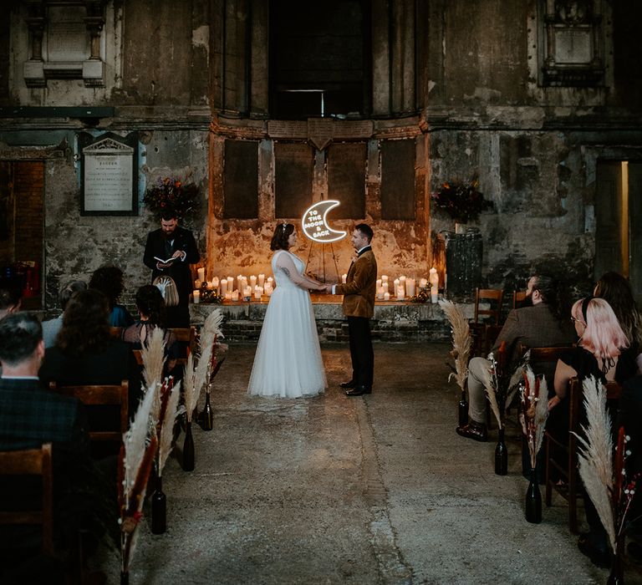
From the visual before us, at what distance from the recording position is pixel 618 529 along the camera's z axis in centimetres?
276

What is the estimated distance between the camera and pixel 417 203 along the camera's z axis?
11.4 metres

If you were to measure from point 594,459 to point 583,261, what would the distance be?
8.73 m

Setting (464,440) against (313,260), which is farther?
(313,260)

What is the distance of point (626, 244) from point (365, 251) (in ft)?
22.6

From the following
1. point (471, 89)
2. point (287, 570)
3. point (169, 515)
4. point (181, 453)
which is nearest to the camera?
point (287, 570)

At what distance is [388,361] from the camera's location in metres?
8.30

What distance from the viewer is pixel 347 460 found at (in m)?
4.56

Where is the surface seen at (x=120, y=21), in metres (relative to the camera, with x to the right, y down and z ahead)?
(-3.25, -4.40, 10.75)

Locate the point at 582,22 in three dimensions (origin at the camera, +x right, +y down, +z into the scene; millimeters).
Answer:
(4248, -4384, 10766)

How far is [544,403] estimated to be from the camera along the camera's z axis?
142 inches

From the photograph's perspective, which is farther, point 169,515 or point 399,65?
point 399,65

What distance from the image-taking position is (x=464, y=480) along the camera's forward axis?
4.19 meters

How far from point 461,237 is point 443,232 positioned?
31 cm

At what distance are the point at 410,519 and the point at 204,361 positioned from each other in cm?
179

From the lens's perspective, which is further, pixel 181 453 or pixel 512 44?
pixel 512 44

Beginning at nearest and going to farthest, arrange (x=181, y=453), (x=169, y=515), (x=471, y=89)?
(x=169, y=515) → (x=181, y=453) → (x=471, y=89)

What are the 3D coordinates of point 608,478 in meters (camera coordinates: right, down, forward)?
(1.18, 0.77, 2.73)

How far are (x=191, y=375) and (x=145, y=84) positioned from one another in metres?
7.90

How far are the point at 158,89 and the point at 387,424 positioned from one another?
7596 mm

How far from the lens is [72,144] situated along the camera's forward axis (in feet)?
35.3

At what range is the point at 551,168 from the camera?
1073 centimetres

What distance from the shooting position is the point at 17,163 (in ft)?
47.8
